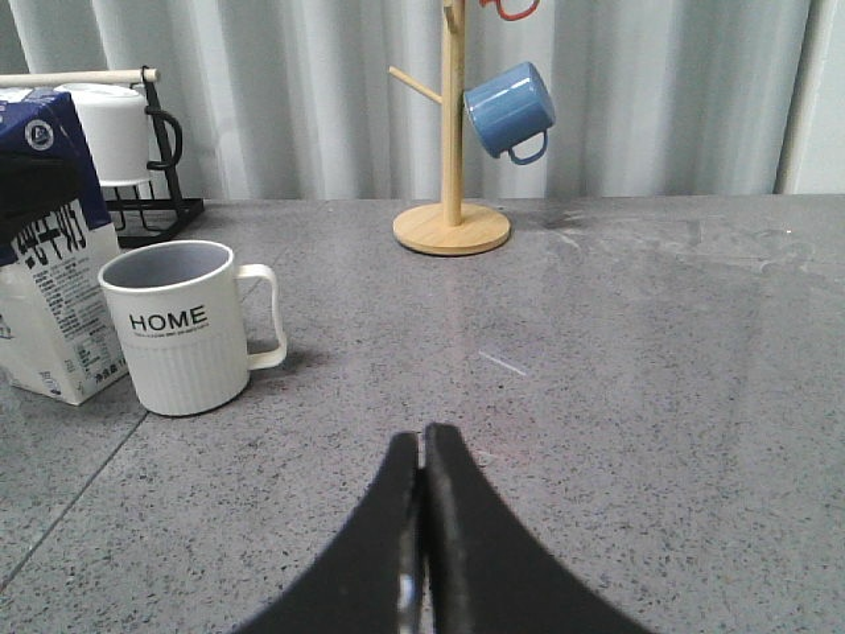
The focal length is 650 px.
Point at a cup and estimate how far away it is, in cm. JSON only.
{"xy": [170, 330], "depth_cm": 40.1}
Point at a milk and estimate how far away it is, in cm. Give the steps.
Position in the image: (48, 264)
Edges: (64, 91), (64, 402)
Size in pixels = 402 − 91 = 311 px
True size ≈ 20.7 cm
Distance from the camera = focal length × true size / size in pixels = 650 × 20.7 / 311 = 43.3 cm
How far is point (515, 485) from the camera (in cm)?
36.1
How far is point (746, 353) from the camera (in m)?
0.47
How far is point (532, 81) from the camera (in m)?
0.59
